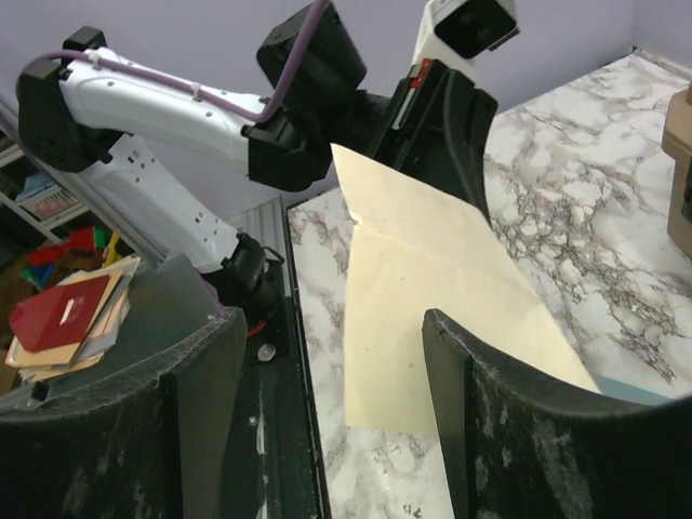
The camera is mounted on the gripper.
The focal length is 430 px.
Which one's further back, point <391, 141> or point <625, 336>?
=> point <625, 336>
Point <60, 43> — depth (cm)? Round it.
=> 64 centimetres
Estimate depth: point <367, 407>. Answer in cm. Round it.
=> 13 centimetres
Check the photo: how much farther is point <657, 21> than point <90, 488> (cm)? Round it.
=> 66 centimetres
